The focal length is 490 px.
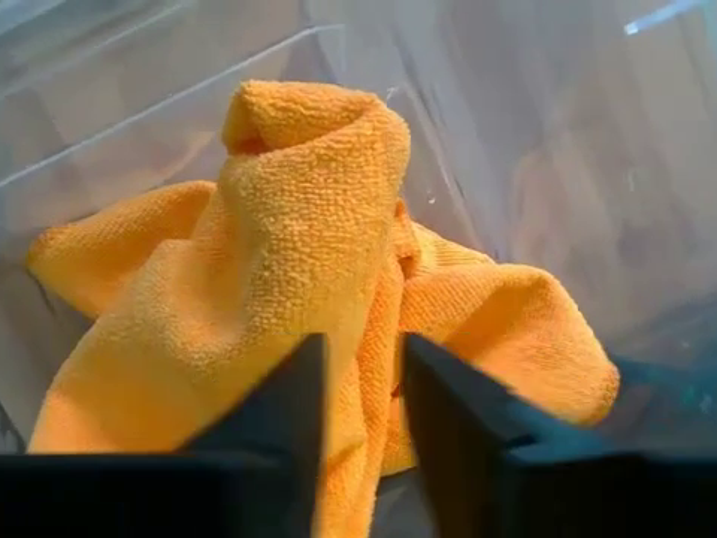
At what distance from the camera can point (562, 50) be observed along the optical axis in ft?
0.80

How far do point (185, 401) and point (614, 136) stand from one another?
0.24m

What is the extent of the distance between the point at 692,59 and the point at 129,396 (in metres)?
0.30

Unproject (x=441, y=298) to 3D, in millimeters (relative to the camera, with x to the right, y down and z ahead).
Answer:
(30, 11, 180)

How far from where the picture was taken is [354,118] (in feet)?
0.45

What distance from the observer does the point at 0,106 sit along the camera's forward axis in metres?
0.22

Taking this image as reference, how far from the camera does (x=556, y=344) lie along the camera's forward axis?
0.574 ft

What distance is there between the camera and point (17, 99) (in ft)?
0.71

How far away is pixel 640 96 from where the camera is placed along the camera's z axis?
0.25 meters

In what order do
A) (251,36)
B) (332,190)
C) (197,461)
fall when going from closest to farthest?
(197,461), (332,190), (251,36)

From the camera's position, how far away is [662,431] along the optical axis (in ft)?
0.87

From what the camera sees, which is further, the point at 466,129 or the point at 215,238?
the point at 466,129

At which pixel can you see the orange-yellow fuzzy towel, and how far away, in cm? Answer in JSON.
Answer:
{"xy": [315, 269], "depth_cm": 12.9}

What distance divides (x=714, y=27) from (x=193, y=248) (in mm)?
272

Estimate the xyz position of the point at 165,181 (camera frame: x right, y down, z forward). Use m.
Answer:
(-0.095, -0.043, 0.231)

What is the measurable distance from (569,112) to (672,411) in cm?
16.5

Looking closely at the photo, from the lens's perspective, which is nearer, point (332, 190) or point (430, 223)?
point (332, 190)

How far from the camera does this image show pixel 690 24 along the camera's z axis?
0.814 feet
